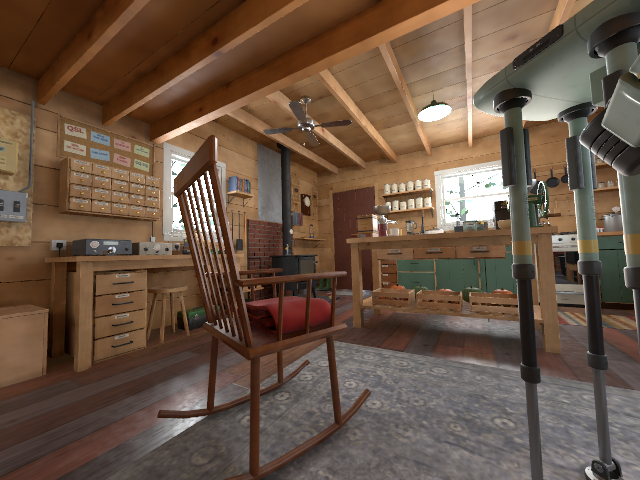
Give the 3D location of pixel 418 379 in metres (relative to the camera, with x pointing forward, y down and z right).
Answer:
(1.460, 0.791, 0.559)

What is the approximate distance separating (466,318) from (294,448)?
2483mm

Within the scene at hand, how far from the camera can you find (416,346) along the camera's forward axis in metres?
1.986

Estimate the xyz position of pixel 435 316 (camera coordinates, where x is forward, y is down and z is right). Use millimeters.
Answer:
(2889, 858, 1296)

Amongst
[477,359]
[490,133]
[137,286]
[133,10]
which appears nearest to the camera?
[133,10]

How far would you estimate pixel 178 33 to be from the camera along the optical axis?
164.4cm

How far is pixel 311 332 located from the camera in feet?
3.244

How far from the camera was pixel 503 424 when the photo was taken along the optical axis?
106.4 centimetres

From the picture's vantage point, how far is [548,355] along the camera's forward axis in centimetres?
175.1

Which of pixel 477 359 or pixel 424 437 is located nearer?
pixel 424 437

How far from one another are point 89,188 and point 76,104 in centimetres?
78.2

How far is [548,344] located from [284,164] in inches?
146.99

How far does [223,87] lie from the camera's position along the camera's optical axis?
2148mm

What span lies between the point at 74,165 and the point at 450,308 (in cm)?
329.6

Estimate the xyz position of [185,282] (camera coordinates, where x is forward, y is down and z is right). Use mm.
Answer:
(2987, 493, -1560)

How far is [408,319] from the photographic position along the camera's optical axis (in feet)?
9.160

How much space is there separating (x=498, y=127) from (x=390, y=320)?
3.356 meters

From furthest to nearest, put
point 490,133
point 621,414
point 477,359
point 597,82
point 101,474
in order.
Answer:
point 490,133, point 477,359, point 621,414, point 101,474, point 597,82

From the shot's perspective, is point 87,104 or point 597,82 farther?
point 87,104

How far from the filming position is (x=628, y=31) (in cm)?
51.6

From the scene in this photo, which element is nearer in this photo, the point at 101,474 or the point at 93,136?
the point at 101,474

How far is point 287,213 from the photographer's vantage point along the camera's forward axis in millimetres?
4093

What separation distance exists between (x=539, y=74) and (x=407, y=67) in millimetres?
2280
